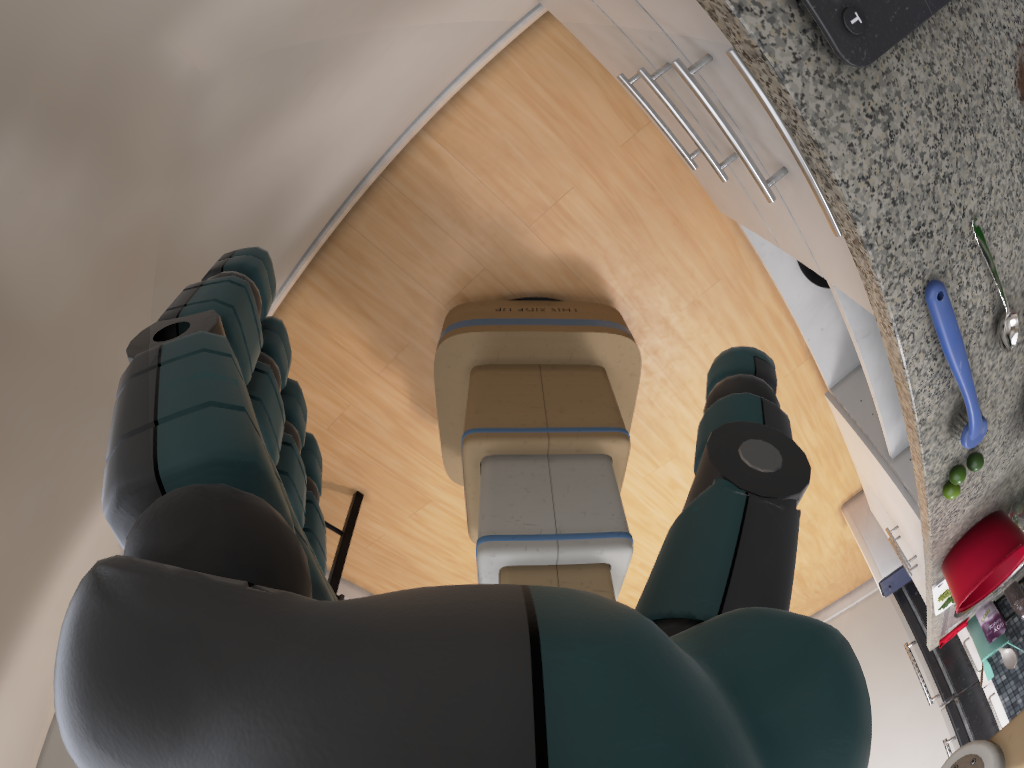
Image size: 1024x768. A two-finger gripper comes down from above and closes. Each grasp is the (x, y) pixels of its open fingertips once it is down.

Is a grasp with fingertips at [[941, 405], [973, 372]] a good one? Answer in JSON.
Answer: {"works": true}

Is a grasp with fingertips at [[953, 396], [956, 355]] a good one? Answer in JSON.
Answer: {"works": false, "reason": "too_narrow"}

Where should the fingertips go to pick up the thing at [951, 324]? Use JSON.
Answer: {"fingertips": [[937, 396], [972, 357]]}

